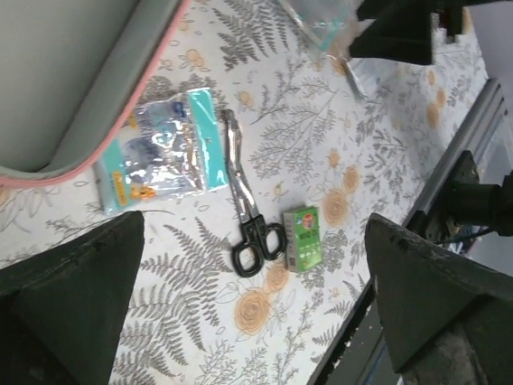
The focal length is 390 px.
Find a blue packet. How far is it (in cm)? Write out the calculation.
Position in the image: (163, 159)
Opposite edges: (95, 165), (219, 136)
Span in the image = √((219 - 95)² + (165 - 136)²) = 127 px
Real span ≈ 9.5 cm
Distance = focal length · real span / span in the image = 390 · 9.5 / 127 = 29.2 cm
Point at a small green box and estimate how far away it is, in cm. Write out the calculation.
Position in the image: (301, 220)
Opposite edges: (300, 208), (305, 270)
Span in the image = √((305 - 300)² + (270 - 208)²) = 62 px
Real span ≈ 6.0 cm
Distance = focal length · real span / span in the image = 390 · 6.0 / 62 = 37.7 cm
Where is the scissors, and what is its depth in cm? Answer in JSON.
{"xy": [256, 231], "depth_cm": 35.1}
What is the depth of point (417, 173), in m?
0.54
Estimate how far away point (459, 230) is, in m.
0.59
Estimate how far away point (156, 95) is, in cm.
29.6
